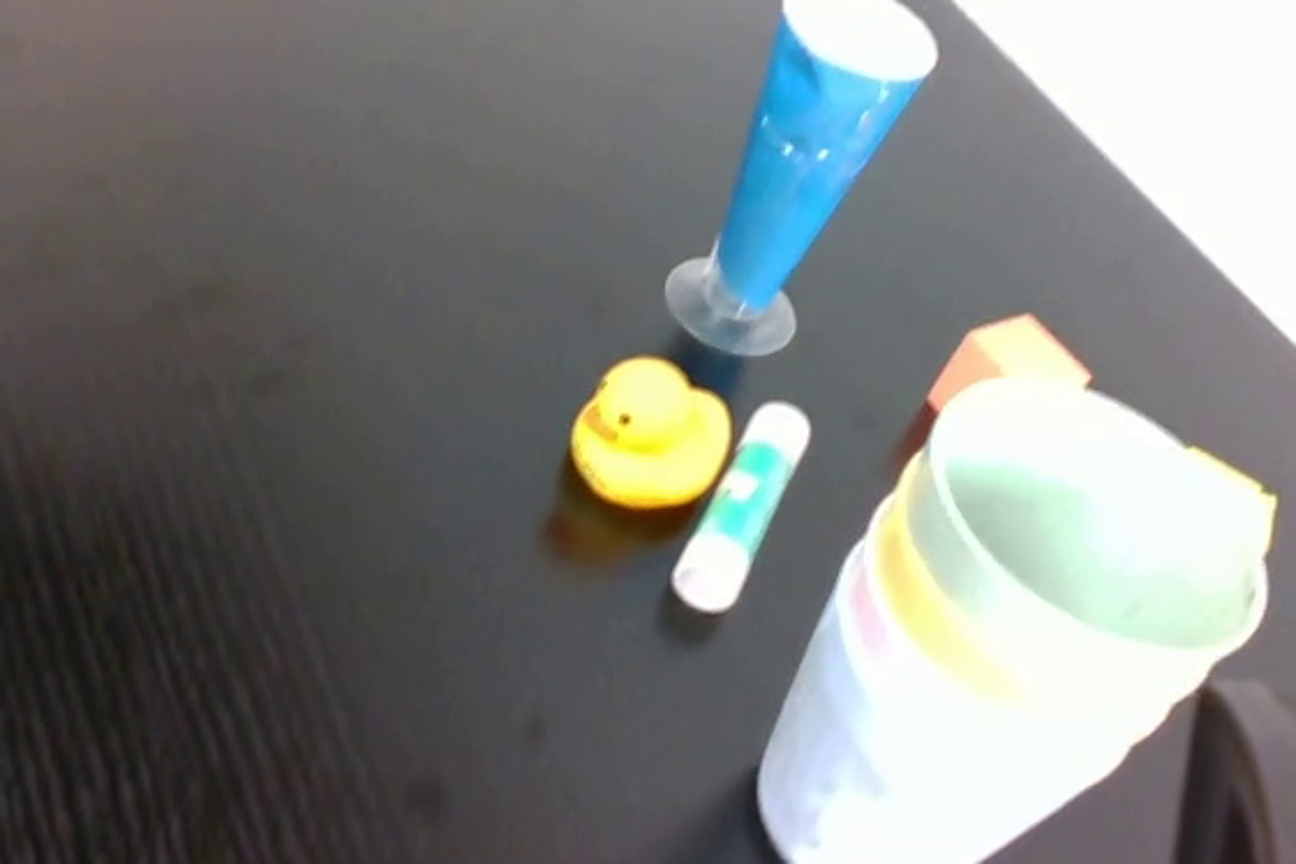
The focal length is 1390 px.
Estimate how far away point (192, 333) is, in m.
0.42
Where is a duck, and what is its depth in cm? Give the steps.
Location: (650, 437)
Edges: (593, 400), (711, 481)
Apparent size = √((711 − 593)² + (481 − 400)²) = 143 px
Physical size ≈ 4.6 cm
Distance = focal length × physical size / apparent size = 1390 × 4.6 / 143 = 44.7 cm
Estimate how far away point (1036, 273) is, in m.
0.62
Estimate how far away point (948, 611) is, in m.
0.28
